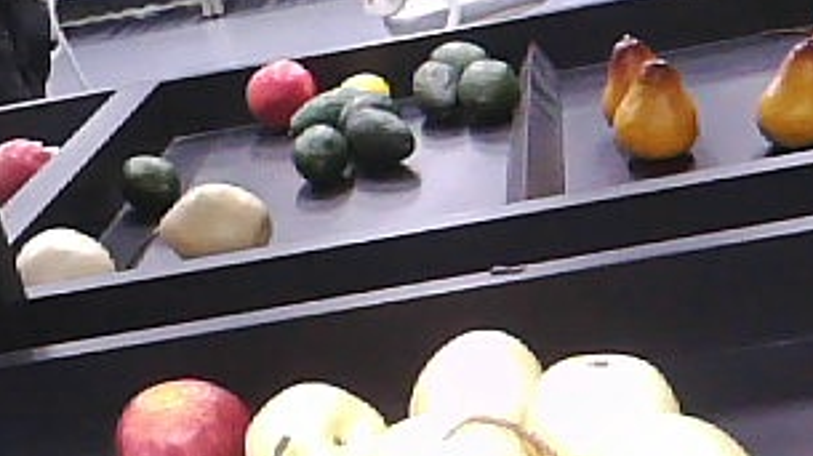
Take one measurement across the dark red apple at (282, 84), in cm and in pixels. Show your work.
Physical size ≈ 7.8 cm
Opposite edges: (256, 116), (299, 65)
Size in pixels = √((299 - 256)² + (116 - 65)²) = 67 px
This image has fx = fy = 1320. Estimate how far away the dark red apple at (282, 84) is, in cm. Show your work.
Distance = focal length · physical size / size in pixels = 1320 · 7.8 / 67 = 153.7 cm
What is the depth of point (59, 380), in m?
0.825
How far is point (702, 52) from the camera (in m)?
1.509
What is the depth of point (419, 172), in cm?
128.9
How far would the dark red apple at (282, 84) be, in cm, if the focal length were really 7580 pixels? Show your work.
Distance = focal length · physical size / size in pixels = 7580 · 7.8 / 67 = 882.4 cm
